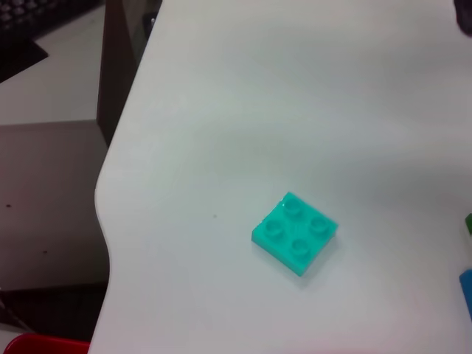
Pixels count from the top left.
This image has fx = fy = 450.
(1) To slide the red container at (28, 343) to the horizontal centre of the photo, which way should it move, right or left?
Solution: right
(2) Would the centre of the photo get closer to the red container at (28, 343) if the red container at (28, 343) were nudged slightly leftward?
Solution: no
